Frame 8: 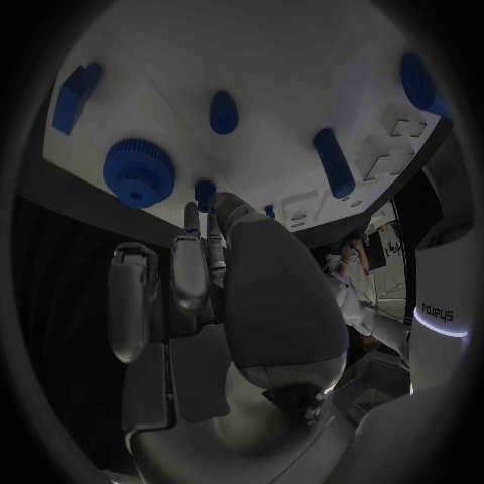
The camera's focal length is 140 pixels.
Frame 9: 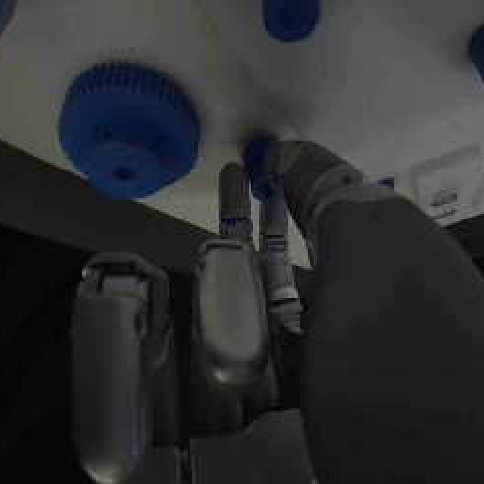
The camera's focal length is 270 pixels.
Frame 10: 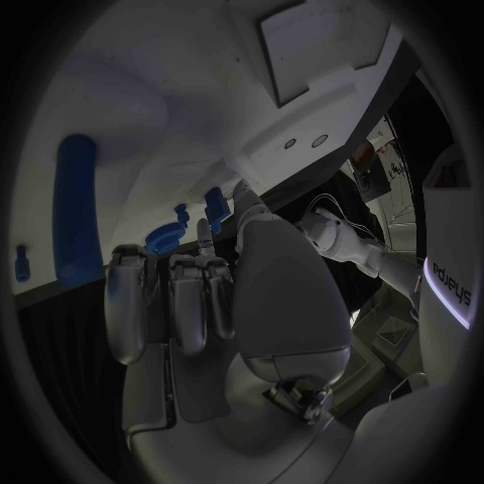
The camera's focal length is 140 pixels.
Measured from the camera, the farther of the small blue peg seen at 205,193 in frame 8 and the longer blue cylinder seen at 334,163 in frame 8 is the small blue peg.
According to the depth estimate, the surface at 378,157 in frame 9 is 144 mm from the camera.
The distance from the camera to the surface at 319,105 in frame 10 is 78 mm.
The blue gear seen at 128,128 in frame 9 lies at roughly 96 mm from the camera.
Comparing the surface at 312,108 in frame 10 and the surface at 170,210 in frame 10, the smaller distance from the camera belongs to the surface at 312,108 in frame 10.
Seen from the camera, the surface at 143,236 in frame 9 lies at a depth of 233 mm.
